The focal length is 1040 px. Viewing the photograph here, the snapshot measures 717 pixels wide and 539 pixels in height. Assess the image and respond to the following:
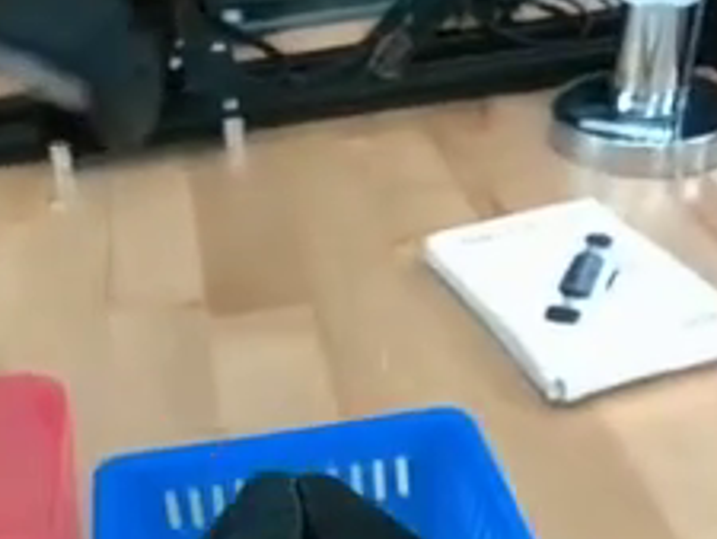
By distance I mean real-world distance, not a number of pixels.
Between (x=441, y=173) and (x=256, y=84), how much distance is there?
14.7cm

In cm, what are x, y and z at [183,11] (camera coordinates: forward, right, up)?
(65.1, -11.1, 16.1)

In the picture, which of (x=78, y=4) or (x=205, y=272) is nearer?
(x=78, y=4)

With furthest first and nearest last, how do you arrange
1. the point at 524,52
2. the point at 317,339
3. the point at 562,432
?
the point at 524,52, the point at 317,339, the point at 562,432

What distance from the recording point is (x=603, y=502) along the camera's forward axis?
367mm

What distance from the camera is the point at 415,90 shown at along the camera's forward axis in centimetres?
67.4

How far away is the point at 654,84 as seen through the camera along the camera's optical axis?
1.937 feet

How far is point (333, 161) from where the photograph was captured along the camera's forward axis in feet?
2.028

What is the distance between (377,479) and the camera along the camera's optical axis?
12.56 inches

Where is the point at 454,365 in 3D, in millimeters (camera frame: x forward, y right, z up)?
(438, 37, -40)

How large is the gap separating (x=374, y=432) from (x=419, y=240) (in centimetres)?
22.5

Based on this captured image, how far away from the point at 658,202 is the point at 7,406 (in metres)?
0.359

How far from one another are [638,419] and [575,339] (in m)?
0.041

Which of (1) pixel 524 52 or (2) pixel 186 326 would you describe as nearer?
(2) pixel 186 326

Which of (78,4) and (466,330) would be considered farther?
(466,330)

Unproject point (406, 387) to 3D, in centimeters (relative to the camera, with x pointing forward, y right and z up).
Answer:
(42.5, 1.8, -4.8)

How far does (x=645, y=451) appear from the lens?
391 mm

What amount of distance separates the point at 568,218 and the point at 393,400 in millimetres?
147

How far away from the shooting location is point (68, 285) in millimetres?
504

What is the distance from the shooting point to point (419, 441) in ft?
1.039

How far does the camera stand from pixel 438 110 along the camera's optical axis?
2.205 feet

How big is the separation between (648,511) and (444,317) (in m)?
0.135

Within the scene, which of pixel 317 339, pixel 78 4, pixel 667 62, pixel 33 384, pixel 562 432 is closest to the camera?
pixel 78 4
